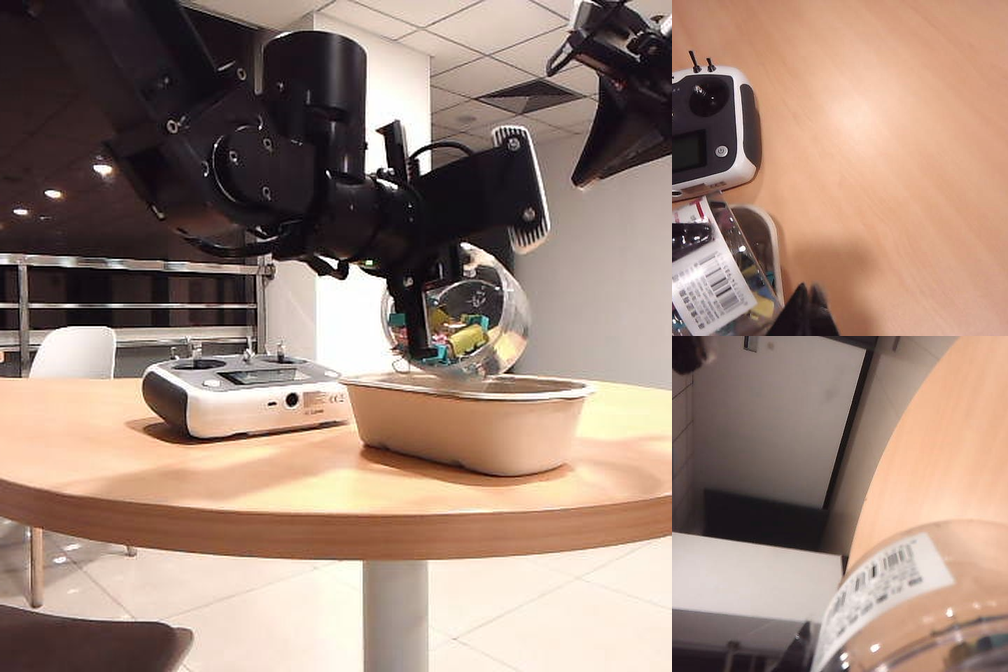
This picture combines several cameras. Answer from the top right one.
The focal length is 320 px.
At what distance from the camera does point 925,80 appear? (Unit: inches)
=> Point 925,80 sits about 15.0 inches away.
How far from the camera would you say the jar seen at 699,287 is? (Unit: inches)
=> Around 7.2 inches.
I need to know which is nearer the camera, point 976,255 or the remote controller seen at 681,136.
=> Looks like point 976,255.
